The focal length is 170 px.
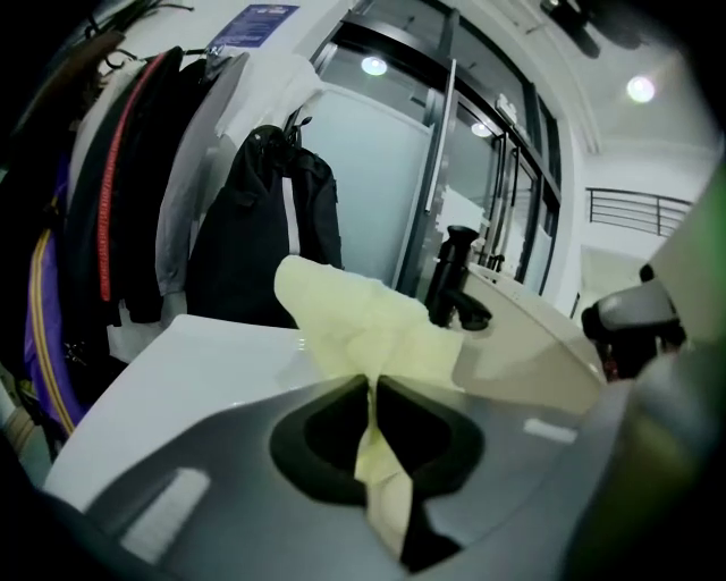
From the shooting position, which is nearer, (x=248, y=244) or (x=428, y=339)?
(x=428, y=339)

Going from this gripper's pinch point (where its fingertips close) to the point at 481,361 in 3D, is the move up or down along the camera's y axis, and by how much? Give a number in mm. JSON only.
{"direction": "down", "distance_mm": 28}

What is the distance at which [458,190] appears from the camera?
3.625ft

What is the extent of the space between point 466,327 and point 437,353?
0.175 ft

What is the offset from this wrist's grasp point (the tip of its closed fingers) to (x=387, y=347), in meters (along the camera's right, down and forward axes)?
(0.004, -0.017, -0.006)

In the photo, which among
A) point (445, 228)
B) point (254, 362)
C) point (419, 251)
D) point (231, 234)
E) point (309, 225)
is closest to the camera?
point (254, 362)

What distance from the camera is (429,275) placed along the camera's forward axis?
121.2 cm

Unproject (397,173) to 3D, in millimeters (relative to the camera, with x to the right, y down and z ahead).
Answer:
(186, -748, 961)

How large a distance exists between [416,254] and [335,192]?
0.747 meters

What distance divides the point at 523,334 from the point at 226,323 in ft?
1.120

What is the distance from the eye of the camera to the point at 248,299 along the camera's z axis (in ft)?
0.821

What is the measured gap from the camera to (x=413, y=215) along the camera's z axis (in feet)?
3.426

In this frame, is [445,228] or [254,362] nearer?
[254,362]

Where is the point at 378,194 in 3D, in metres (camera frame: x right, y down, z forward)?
(0.060, -0.584, 0.966)

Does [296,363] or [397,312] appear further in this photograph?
[296,363]

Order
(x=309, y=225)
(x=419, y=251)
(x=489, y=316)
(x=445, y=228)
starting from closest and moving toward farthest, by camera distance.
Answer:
1. (x=489, y=316)
2. (x=309, y=225)
3. (x=419, y=251)
4. (x=445, y=228)

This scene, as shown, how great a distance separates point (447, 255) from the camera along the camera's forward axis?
0.660 ft

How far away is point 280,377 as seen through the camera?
0.158m

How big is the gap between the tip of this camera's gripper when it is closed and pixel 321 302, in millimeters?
60

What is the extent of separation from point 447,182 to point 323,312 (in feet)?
4.503

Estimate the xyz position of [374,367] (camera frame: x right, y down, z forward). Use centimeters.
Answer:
(0.4, 4.9, 10.2)

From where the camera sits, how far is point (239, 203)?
0.716 ft

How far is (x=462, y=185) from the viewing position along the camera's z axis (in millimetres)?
1105

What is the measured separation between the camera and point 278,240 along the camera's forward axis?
0.902 feet

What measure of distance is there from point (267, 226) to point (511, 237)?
207.9cm

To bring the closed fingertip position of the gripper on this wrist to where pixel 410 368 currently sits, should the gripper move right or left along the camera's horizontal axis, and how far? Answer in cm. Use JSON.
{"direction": "right", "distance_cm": 1.9}

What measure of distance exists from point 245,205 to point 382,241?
908 millimetres
